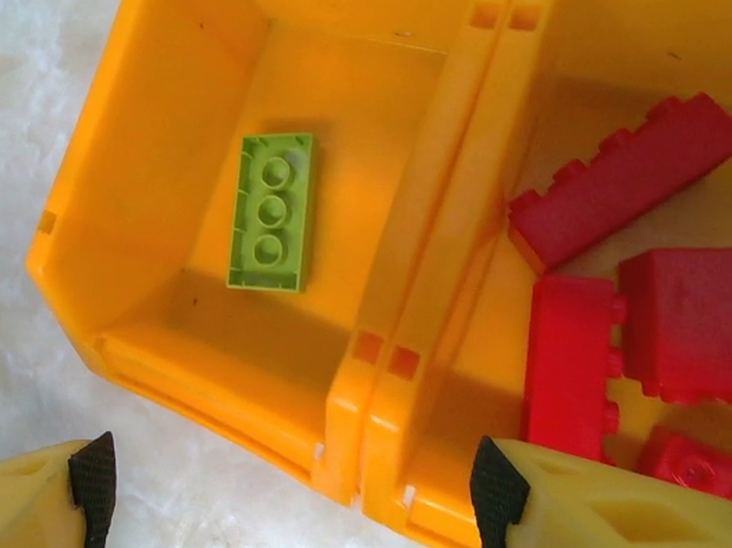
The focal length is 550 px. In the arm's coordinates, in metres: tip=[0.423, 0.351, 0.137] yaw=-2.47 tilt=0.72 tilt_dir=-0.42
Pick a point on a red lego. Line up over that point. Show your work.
Red lego: at (639, 167)
Spot straight below the gripper: (361, 433)
Offset right in the picture ≈ 0.076 m
Offset up in the picture ≈ 0.073 m
Picture right, in the arm's axes = (cos(yaw), sin(yaw)) = (cos(-2.47), sin(-2.47)) = (-0.783, -0.622)
Picture up, in the arm's axes = (-sin(yaw), cos(yaw)) = (0.622, -0.783)
Move = offset right × picture right + offset up × picture up = 0.076 × (-0.783, -0.622) + 0.073 × (0.622, -0.783) = (-0.014, -0.104) m
Target = tip + move = (0.423, 0.351) + (-0.014, -0.104) = (0.409, 0.247) m
Length of the move = √((-0.014)² + (-0.104)²) = 0.105 m
Lined up to begin with (within 0.02 m)? 0.105 ≥ 0.02, so no
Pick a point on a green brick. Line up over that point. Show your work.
Green brick: at (277, 167)
Spot straight below the gripper: (361, 433)
Offset right in the picture ≈ -0.047 m
Offset up in the picture ≈ 0.095 m
Picture right, in the arm's axes = (cos(yaw), sin(yaw)) = (cos(-2.47), sin(-2.47)) = (-0.783, -0.622)
Picture up, in the arm's axes = (-sin(yaw), cos(yaw)) = (0.622, -0.783)
Move = offset right × picture right + offset up × picture up = -0.047 × (-0.783, -0.622) + 0.095 × (0.622, -0.783) = (0.096, -0.045) m
Target = tip + move = (0.423, 0.351) + (0.096, -0.045) = (0.519, 0.306) m
Length of the move = √(0.096² + (-0.045)²) = 0.106 m
Lined up to begin with (within 0.02 m)? 0.106 ≥ 0.02, so no
